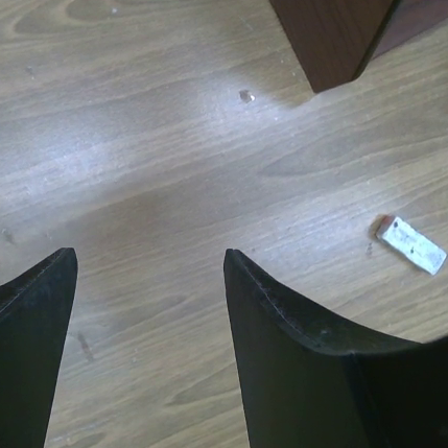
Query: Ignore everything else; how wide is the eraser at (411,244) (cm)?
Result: 2.1 cm
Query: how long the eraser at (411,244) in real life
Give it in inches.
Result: 2.3 in
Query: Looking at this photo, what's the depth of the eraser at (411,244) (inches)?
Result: 12.1 in
